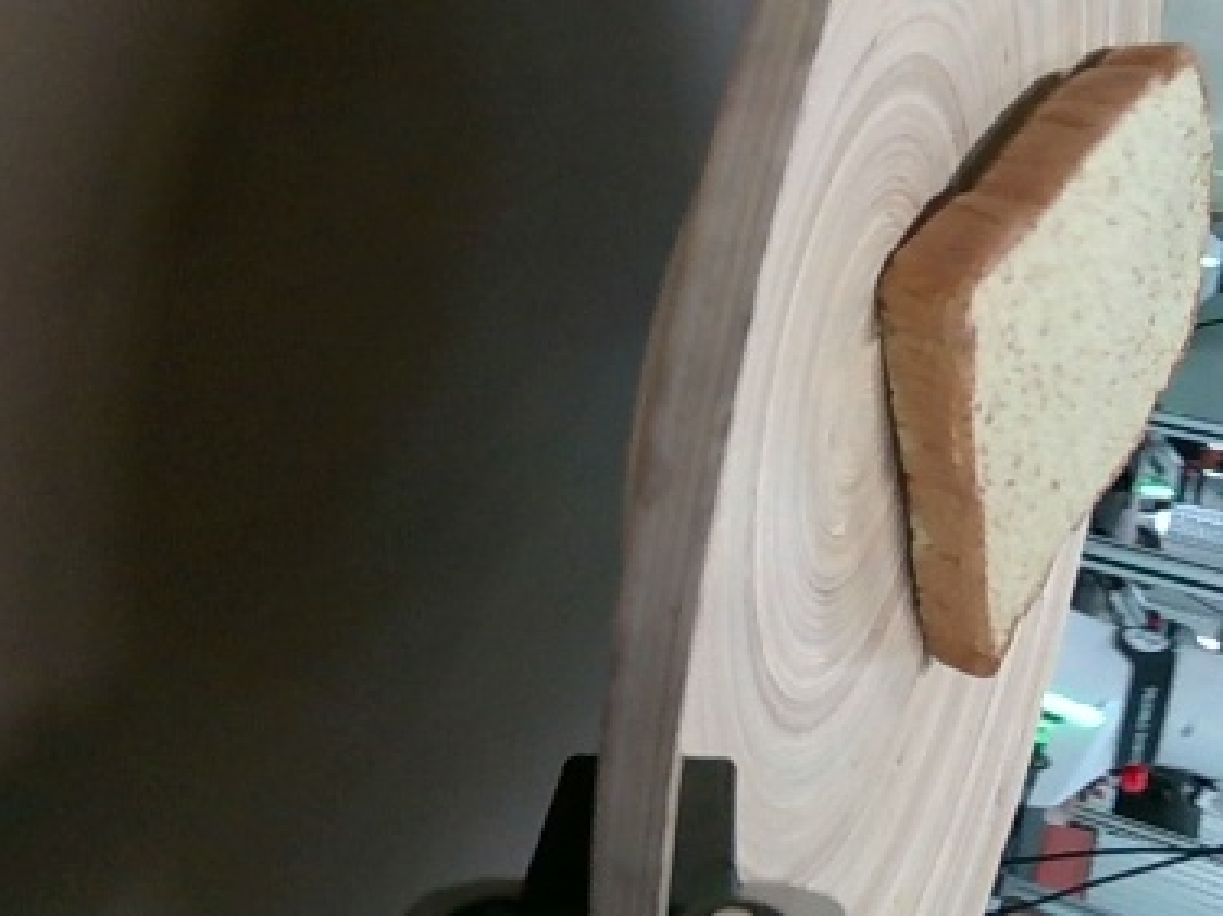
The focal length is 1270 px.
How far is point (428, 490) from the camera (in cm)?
21.7
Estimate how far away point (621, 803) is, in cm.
11.1
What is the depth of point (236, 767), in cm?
18.3
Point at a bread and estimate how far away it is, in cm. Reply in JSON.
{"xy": [1035, 291], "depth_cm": 24.3}
